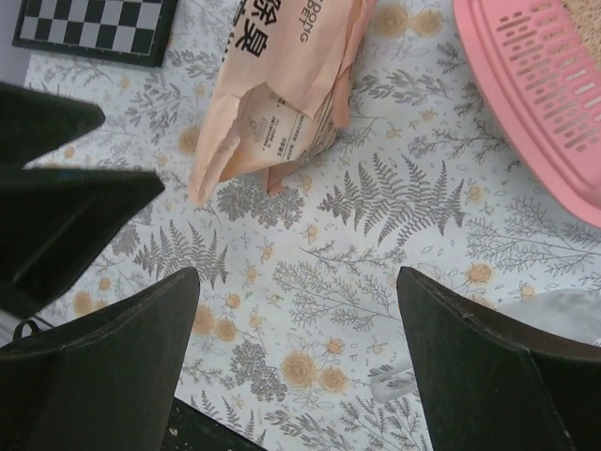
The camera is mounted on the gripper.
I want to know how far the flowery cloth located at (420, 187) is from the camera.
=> About 39.1 centimeters.
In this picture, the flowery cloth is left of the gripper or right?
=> Right, no doubt.
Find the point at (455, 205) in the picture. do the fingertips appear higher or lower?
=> The fingertips are lower in the picture.
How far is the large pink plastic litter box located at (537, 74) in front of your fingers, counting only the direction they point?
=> Close to 18.8 centimeters.
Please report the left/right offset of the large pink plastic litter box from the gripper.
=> 18.1 centimeters to the right.
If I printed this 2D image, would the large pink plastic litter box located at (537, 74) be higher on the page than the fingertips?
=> Yes.
